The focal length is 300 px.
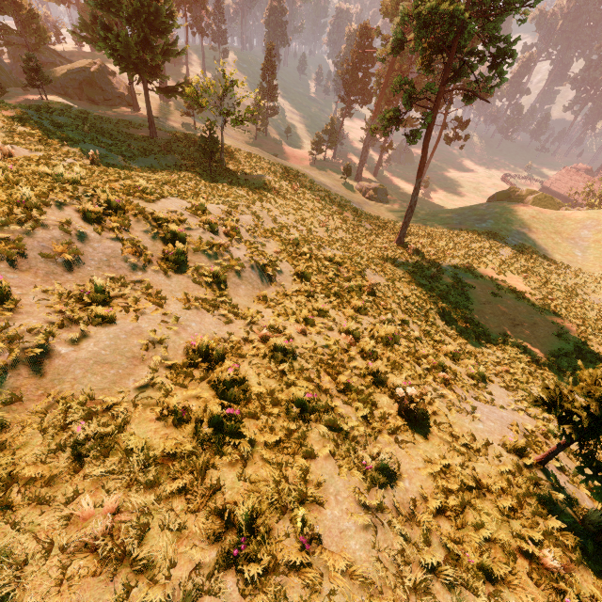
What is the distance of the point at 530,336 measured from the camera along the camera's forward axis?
16578mm

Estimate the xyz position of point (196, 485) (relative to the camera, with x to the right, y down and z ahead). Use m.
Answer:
(-1.29, 2.27, 3.70)

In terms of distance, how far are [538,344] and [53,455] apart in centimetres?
1992

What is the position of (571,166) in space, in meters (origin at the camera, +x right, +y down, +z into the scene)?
(68.23, -33.82, 75.94)

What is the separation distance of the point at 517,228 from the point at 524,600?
4021cm

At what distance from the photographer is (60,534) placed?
9.75 ft

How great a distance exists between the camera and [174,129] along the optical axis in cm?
3600

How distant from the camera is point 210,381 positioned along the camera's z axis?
200 inches

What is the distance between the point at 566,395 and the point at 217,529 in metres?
5.51

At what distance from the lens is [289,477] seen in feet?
13.5

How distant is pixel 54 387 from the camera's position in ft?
13.6

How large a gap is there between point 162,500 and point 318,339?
5.02 meters

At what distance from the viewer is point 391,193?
56812 millimetres

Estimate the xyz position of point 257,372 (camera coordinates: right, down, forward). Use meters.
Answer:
(-0.85, 1.37, 5.82)

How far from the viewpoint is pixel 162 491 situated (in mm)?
3568

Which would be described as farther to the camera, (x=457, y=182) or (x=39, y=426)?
(x=457, y=182)

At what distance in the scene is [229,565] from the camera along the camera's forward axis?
10.2 ft

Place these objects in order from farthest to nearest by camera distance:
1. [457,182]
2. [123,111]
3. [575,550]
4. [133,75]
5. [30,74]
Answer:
[457,182], [123,111], [30,74], [133,75], [575,550]

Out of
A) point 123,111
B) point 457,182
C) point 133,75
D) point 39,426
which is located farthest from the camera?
point 457,182

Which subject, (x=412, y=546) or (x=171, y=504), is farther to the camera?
(x=412, y=546)

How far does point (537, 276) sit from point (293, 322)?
24884mm

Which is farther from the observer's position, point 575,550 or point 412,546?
point 575,550

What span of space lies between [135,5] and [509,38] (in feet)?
81.9
